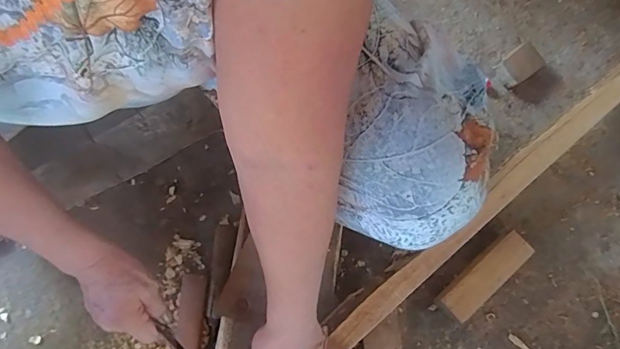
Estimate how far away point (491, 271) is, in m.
0.51
